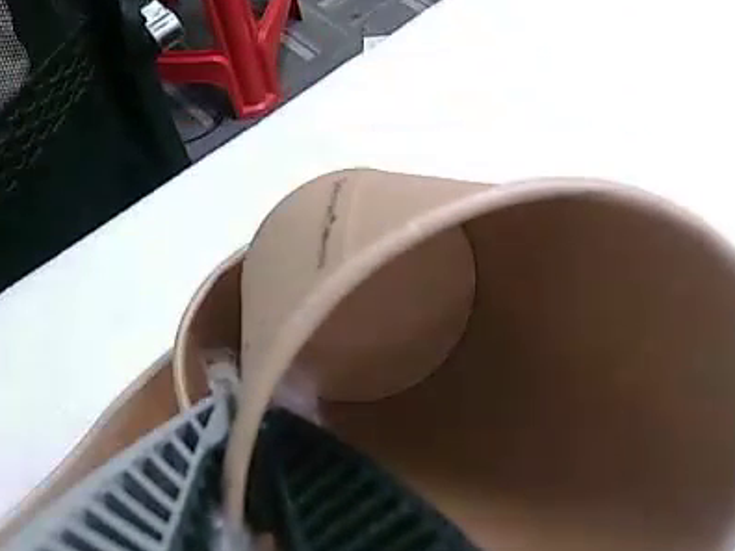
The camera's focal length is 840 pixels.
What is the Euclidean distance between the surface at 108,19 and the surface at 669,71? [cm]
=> 40.8 cm
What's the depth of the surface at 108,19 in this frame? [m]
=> 0.631 m
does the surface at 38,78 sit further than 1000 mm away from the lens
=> no
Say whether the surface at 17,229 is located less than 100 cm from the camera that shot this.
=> yes
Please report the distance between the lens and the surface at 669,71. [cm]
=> 46.1 cm
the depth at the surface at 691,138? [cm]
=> 43.6 cm
